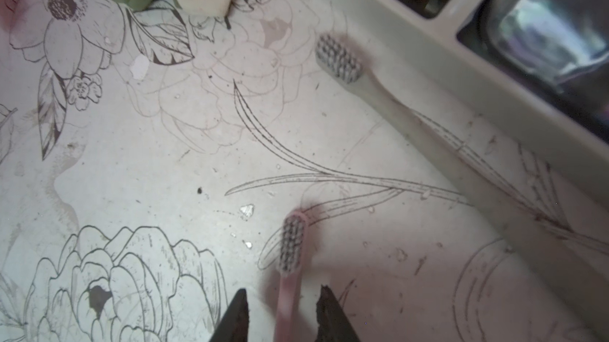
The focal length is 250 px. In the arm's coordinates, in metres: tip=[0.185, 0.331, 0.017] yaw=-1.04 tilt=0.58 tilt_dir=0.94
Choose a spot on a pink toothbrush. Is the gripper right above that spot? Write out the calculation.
Pink toothbrush: pixel (287, 297)
Where the gripper would land: (287, 297)
Offset right in the image ≈ 0.000 m
Offset up in the image ≈ 0.000 m
Image right, in the arm's axes = (cos(yaw), sin(yaw)) = (cos(-1.04), sin(-1.04)) = (0.506, -0.862)
Image up, in the arm's axes = (-sin(yaw), cos(yaw)) = (0.862, 0.506)
Move = offset right × image right + offset up × image up = 0.000 × (0.506, -0.862) + 0.000 × (0.862, 0.506) = (0.000, 0.000) m
Goal = tip + move = (0.185, 0.331) + (0.000, 0.000) = (0.185, 0.331) m
Distance to move = √(0.000² + 0.000²) = 0.000 m
Lined up (within 0.02 m)? 0.000 < 0.02, so yes
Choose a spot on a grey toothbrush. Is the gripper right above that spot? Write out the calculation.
Grey toothbrush: pixel (421, 138)
Where the gripper would land: (287, 297)
Offset right in the image ≈ 0.050 m
Offset up in the image ≈ 0.060 m
Image right, in the arm's axes = (cos(yaw), sin(yaw)) = (cos(-1.04), sin(-1.04)) = (0.506, -0.862)
Image up, in the arm's axes = (-sin(yaw), cos(yaw)) = (0.862, 0.506)
Move = offset right × image right + offset up × image up = 0.050 × (0.506, -0.862) + 0.060 × (0.862, 0.506) = (0.077, -0.013) m
Goal = tip + move = (0.185, 0.331) + (0.077, -0.013) = (0.262, 0.318) m
Distance to move = √(0.077² + (-0.013)²) = 0.078 m
Lined up (within 0.02 m)? 0.078 ≥ 0.02, so no
